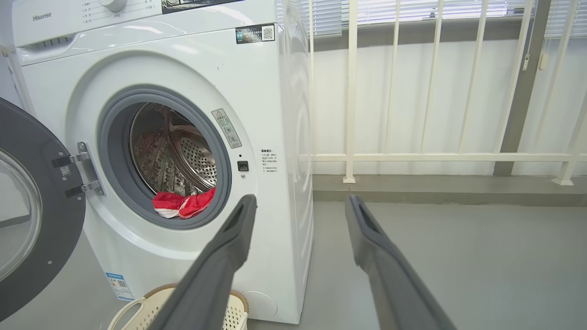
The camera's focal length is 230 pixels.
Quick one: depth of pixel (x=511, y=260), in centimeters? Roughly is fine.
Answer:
It's about 72 cm away.
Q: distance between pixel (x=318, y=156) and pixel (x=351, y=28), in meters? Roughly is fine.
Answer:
Around 0.63 m.
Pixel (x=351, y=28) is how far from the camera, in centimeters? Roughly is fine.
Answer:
Pixel (x=351, y=28) sits about 100 cm away.
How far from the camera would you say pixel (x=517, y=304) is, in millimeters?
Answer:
It's roughly 569 mm from the lens.
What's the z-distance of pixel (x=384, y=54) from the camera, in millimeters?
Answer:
1080 mm, roughly.
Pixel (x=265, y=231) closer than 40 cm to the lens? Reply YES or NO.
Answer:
NO.
